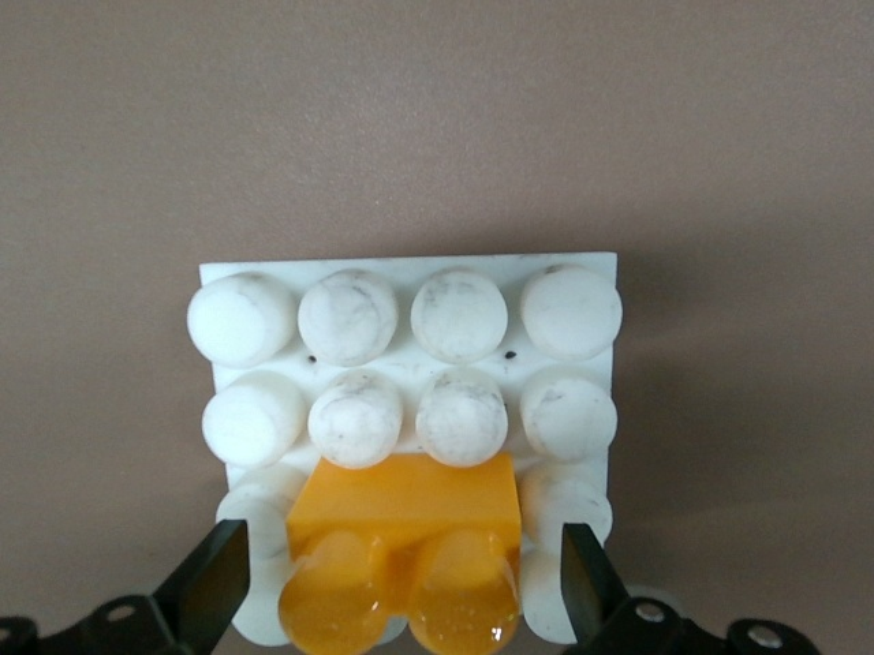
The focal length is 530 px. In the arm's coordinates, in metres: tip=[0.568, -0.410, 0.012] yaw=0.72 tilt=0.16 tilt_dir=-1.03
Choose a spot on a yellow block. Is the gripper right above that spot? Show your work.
Yellow block: at (404, 554)
Going straight down, the gripper lands at: (408, 533)
Error right in the image ≈ 0.002 m
Error up in the image ≈ 0.009 m, ignoring height (the point only appears below the landing spot because of the viewpoint)
Image right, in the arm's axes = (cos(yaw), sin(yaw)) = (cos(0.72), sin(0.72)) = (0.752, 0.659)
Image up, in the arm's axes = (-sin(yaw), cos(yaw)) = (-0.659, 0.752)
Move = error right × image right + error up × image up = 0.002 × (0.752, 0.659) + 0.009 × (-0.659, 0.752) = (-0.004, 0.008) m
Goal = tip + move = (0.568, -0.410) + (-0.004, 0.008) = (0.564, -0.402) m
Distance to move = √((-0.004)² + 0.008²) = 0.009 m
Lined up (within 0.02 m)? 0.009 < 0.02, so yes
